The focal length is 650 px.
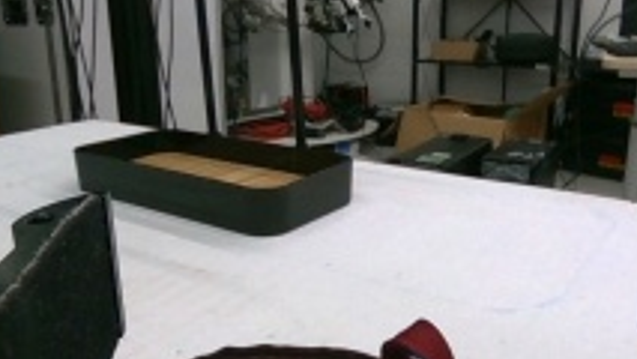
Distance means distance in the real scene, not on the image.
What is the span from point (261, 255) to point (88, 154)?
0.596 feet

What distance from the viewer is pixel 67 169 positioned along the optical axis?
0.544 m

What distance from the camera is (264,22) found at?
10.049ft

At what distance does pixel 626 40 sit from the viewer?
1.620 m

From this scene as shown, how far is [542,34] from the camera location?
3009mm

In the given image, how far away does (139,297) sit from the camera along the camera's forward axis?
304 millimetres

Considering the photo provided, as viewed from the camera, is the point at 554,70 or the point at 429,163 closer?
the point at 429,163

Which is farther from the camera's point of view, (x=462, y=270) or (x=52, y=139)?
(x=52, y=139)

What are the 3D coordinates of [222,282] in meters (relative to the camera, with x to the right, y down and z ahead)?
(-0.047, 0.051, 0.320)

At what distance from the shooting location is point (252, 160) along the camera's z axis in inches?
19.58

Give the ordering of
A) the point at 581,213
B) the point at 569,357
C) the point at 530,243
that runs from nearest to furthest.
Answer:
1. the point at 569,357
2. the point at 530,243
3. the point at 581,213

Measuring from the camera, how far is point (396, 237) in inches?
14.82

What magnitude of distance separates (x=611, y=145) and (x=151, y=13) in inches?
81.28

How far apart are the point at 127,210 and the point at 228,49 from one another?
2.940m

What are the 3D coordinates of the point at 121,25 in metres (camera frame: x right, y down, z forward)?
(-0.456, -0.355, 1.507)

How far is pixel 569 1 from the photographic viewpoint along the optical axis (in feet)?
9.835

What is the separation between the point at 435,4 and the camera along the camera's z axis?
339.8 centimetres

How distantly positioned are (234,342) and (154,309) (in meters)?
0.050

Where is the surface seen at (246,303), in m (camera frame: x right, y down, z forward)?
(-0.033, 0.057, 0.297)

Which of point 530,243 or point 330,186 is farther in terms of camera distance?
point 330,186

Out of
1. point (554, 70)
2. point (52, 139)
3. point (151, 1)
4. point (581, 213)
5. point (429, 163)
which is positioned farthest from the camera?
point (554, 70)

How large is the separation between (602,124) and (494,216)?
2598 mm

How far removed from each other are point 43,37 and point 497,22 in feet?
6.984
